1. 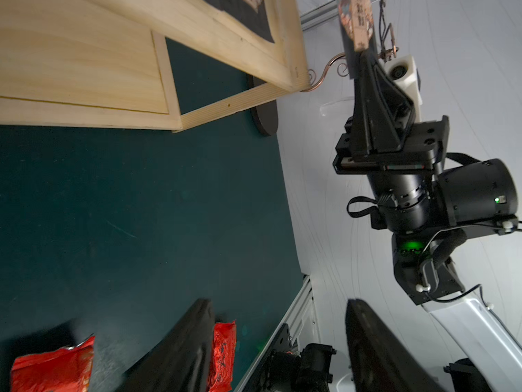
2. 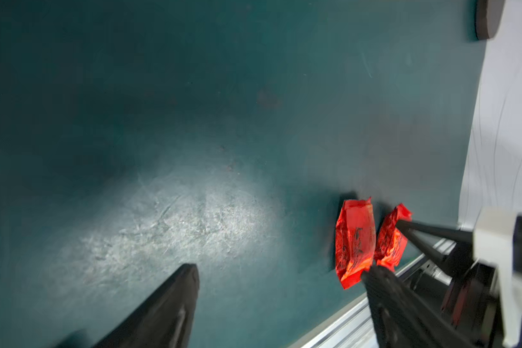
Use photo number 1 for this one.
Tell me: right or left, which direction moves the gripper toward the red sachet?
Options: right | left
left
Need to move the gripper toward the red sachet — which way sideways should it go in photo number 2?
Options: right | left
right
